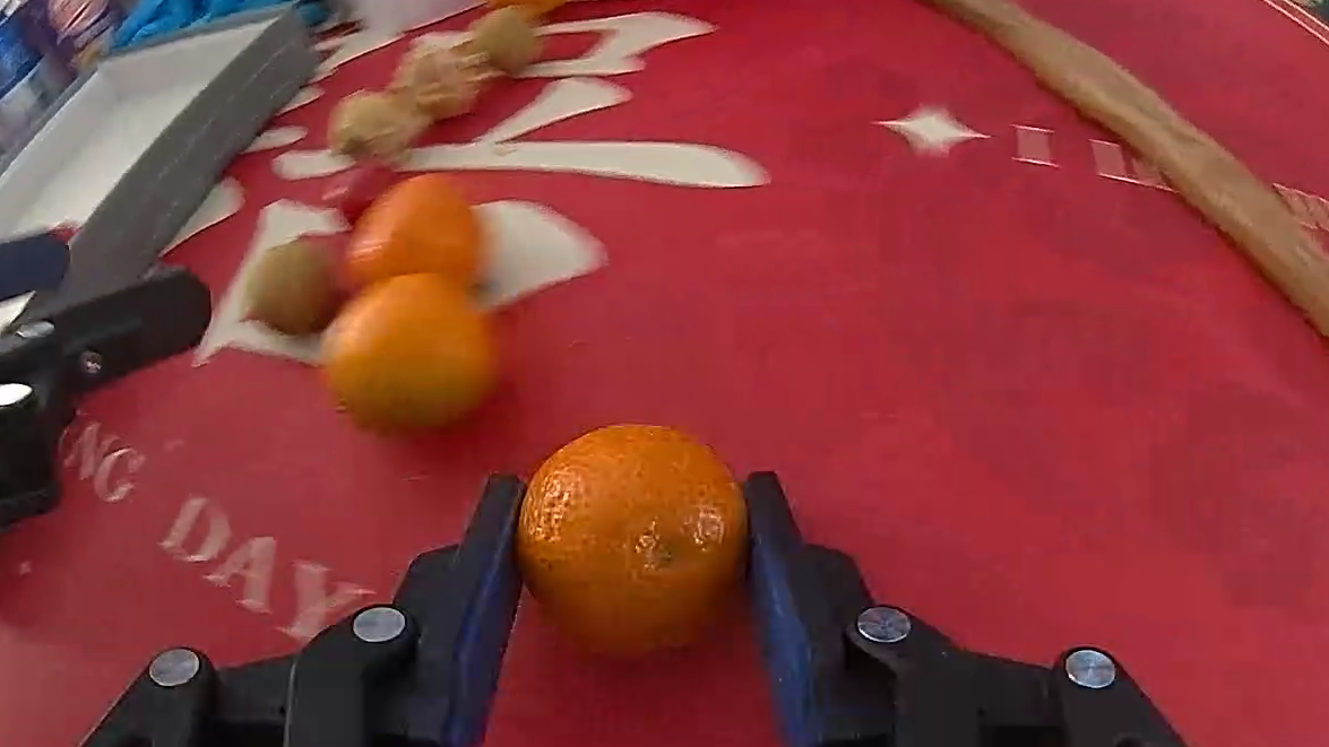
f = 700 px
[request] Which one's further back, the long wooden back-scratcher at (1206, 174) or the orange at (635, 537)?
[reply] Probably the long wooden back-scratcher.
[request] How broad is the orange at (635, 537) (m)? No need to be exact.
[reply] Probably around 0.04 m.
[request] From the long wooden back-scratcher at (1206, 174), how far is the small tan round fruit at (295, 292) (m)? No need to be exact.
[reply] Close to 0.26 m.
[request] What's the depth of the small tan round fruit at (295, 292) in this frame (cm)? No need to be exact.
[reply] Somewhere near 17 cm.
